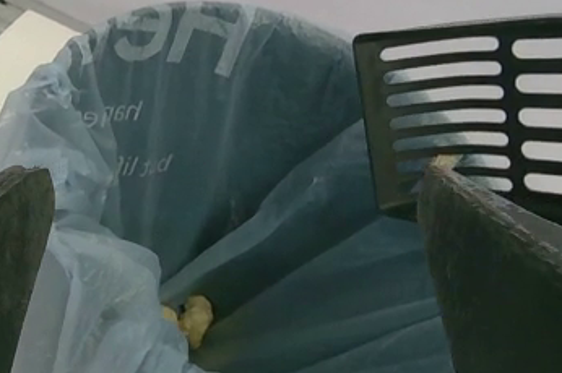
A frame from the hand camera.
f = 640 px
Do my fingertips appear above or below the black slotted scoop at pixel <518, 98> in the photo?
below

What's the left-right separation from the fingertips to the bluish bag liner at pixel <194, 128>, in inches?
1 inch to the left

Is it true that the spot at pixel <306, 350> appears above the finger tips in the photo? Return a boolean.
false

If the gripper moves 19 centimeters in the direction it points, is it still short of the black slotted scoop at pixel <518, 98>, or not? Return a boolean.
false

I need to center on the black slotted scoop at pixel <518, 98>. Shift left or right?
right

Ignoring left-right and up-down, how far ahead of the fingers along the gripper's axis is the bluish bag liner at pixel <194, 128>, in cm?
approx. 16 centimeters

